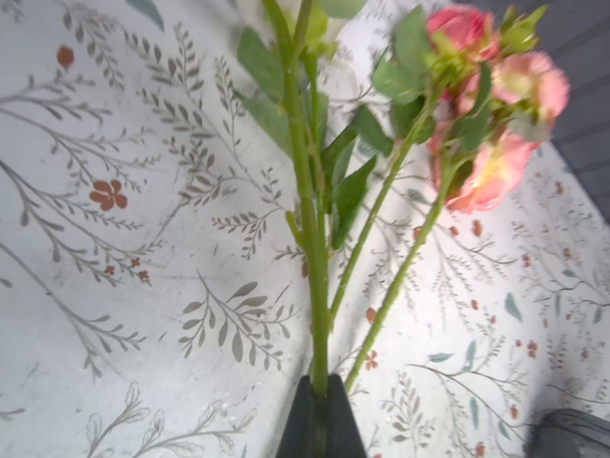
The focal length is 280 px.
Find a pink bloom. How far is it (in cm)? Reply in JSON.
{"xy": [466, 26], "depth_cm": 23.3}
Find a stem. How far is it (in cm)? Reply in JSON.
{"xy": [430, 103], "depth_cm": 21.9}
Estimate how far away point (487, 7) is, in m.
0.320
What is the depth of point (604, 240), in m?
0.386
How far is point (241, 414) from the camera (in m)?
0.145
